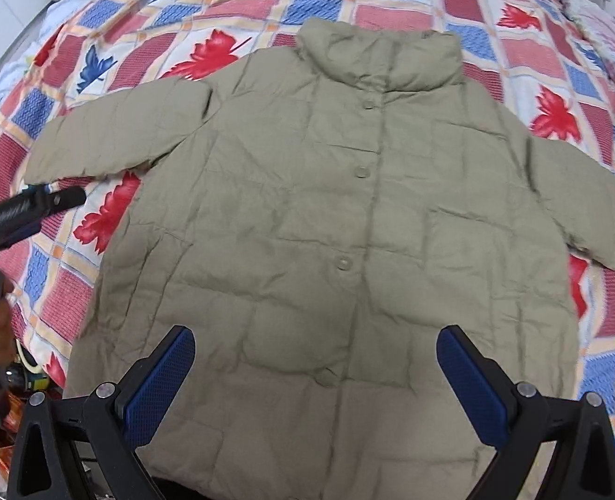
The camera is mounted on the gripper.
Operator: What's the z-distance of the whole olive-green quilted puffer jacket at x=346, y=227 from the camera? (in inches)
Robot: Approx. 10.9 in
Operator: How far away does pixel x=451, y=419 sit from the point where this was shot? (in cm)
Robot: Approx. 20.4 cm
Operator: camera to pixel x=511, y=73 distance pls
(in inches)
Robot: Approx. 13.0 in
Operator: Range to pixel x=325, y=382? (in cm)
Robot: Approx. 22.8 cm
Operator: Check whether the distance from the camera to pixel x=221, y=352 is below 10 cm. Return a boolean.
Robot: False
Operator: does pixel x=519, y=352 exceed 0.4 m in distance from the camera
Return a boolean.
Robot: False
